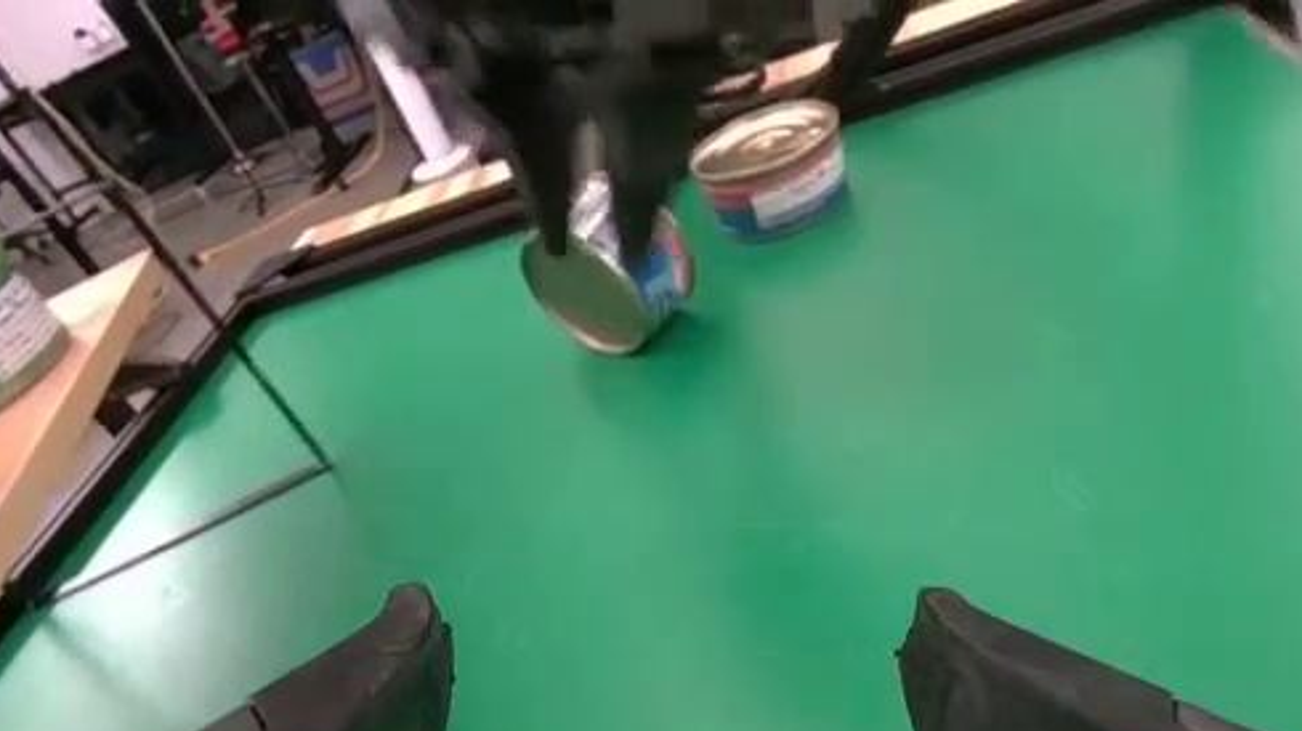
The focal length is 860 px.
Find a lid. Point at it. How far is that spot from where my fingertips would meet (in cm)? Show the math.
Where the fingertips would meet: pixel (675, 637), depth ≈ 11.0 cm
Lid: pixel (583, 291), depth ≈ 43.3 cm
Ahead = object depth - fingertip depth = 43.3 - 11.0 = 32.3 cm
Right of the fingertips ≈ -1.6 cm
Down from the fingertips ≈ -11.7 cm
Distance = sqrt(ahead^2 + right^2 + down^2) = sqrt(32.3^2 + (-1.6)^2 + (-11.7)^2) = 34.4 cm
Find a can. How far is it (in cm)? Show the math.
Position in the image: (766, 163)
Opposite edges: (709, 199), (841, 142)
Size in the image = sqrt((841 - 709)^2 + (199 - 142)^2) = 144 px
True size ≈ 7.8 cm
Distance = focal length * true size / size in the image = 860 * 7.8 / 144 = 46.6 cm
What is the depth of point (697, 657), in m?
0.302
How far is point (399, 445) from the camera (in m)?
0.494
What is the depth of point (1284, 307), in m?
0.312
